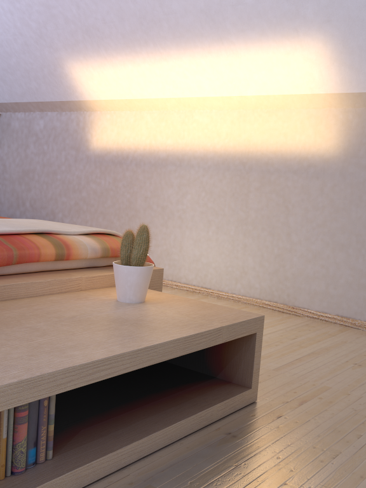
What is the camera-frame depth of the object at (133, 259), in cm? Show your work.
Opposite edges: (127, 230), (137, 303)
True size across the view ≈ 25.8 cm
Apparent size = √((137 - 127)² + (303 - 230)²) = 74 px
Focal length ≈ 560 px
Depth = focal length × true size / apparent size = 560 × 25.8 / 74 = 195.2 cm
